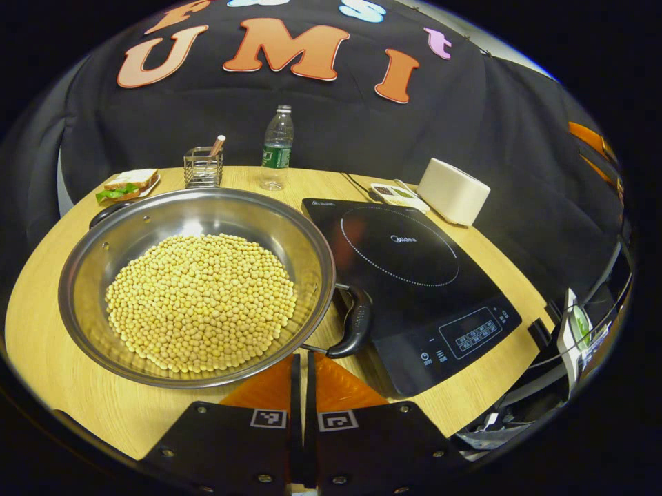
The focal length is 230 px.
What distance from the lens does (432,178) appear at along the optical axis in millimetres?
611

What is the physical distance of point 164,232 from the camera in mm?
233

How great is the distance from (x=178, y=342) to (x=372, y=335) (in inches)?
6.74

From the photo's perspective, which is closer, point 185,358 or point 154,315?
point 185,358

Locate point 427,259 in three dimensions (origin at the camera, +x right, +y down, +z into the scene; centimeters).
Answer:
(14.2, 1.8, 30.0)

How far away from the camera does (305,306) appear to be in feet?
0.622

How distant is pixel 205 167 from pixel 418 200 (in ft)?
1.826

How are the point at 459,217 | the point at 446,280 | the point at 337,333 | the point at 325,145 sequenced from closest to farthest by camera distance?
the point at 337,333 → the point at 446,280 → the point at 459,217 → the point at 325,145

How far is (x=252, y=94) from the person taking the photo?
0.500 m

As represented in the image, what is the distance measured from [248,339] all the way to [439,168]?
2.223 feet

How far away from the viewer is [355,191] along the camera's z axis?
1.953 ft

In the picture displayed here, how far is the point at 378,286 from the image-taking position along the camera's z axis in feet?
0.757

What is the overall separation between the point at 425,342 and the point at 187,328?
0.734 ft

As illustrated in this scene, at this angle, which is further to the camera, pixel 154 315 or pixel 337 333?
pixel 337 333

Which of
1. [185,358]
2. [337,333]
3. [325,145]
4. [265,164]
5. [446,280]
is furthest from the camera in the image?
[325,145]

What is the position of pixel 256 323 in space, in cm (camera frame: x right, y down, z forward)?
(-6.7, 7.9, 18.3)

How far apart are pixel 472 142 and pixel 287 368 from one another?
121.1 cm

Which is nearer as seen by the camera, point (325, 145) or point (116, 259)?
point (116, 259)

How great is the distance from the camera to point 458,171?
0.505 metres

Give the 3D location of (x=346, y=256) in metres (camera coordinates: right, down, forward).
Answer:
(0.019, 0.012, 0.261)

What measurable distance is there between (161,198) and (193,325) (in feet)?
0.650

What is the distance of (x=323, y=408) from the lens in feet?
0.243

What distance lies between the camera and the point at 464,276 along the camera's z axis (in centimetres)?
28.9
